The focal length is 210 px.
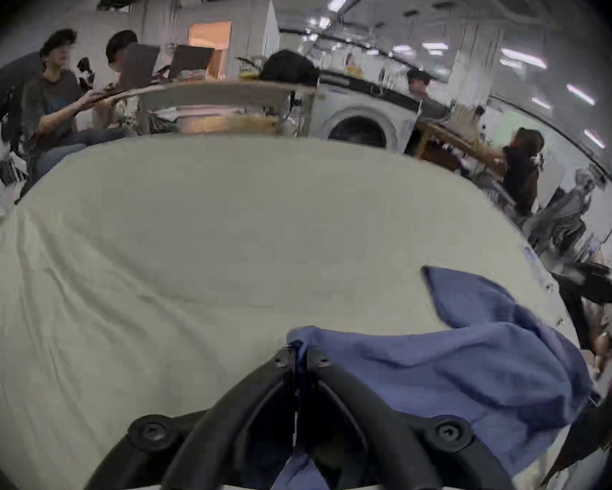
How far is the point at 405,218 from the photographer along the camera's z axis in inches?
16.86

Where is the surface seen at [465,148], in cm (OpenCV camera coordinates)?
(110.4, -68.6, 104.8)

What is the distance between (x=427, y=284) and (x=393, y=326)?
0.112 m

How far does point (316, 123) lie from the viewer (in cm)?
96.8

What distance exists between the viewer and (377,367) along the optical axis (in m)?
0.153

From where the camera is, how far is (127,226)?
0.248 m

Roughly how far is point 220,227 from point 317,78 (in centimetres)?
96.4

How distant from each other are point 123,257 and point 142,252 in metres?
0.032

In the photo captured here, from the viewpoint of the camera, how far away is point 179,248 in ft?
0.795

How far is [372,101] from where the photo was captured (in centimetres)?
89.0

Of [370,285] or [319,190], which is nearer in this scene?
[370,285]

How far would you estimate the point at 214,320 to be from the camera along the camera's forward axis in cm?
18.5

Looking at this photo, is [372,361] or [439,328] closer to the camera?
[372,361]

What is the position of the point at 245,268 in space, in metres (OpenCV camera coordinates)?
(-0.073, 0.028, 0.243)

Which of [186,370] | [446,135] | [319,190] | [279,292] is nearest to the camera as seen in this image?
[186,370]

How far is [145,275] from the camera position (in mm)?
199

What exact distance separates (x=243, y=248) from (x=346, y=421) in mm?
241

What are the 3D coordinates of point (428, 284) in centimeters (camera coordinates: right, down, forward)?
(19.5, 5.9, 28.7)

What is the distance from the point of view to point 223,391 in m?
0.138

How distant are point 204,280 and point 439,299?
32.4cm

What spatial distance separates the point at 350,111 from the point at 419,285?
99.6 cm

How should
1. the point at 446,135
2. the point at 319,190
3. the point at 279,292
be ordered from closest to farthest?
the point at 279,292 < the point at 319,190 < the point at 446,135

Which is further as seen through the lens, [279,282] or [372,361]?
[279,282]
